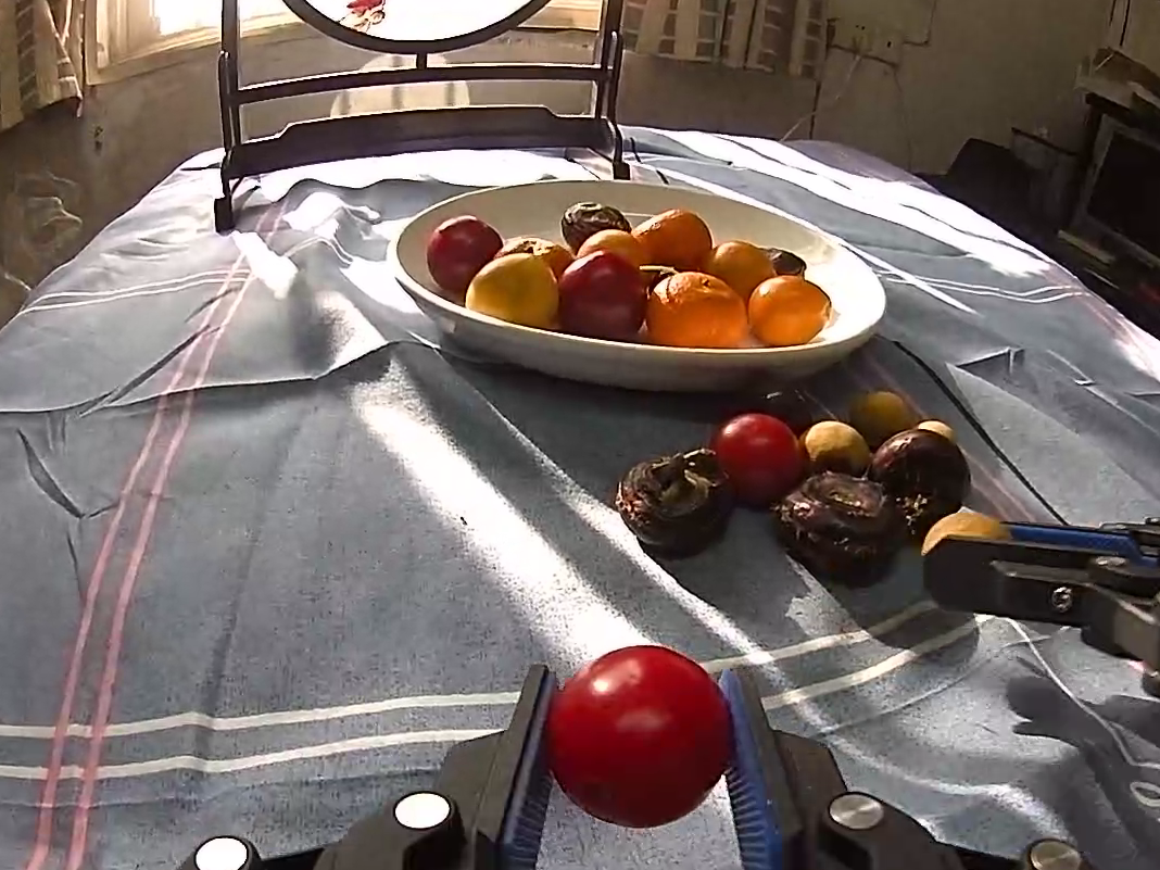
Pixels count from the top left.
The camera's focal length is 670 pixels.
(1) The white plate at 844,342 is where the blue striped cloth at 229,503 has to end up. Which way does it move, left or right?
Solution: Right.
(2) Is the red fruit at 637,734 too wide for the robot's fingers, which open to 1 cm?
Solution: Yes.
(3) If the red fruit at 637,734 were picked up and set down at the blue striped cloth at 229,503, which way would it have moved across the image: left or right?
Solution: Left.
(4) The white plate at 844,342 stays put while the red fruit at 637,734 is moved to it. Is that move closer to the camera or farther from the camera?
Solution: Farther.
